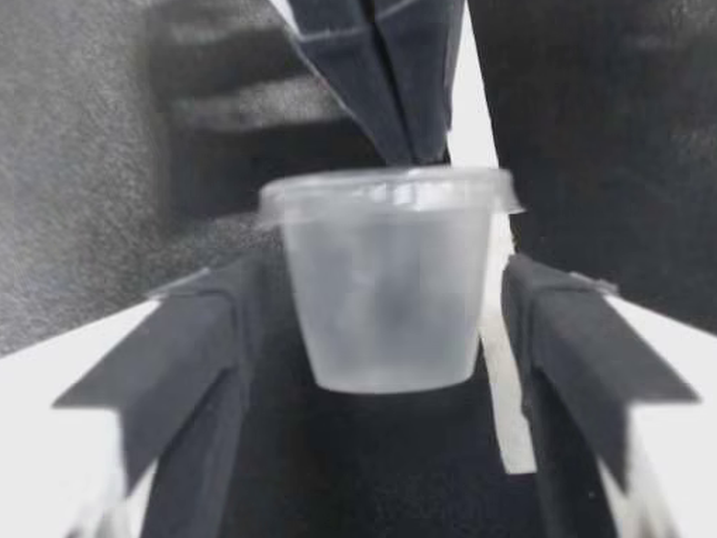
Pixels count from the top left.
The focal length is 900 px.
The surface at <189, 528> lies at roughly 9.5cm from the camera.
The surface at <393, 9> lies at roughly 12.5cm from the camera.
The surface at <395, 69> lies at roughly 13.3cm from the camera.
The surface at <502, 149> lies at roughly 17.6cm from the camera.
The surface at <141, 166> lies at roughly 19.5cm from the camera.
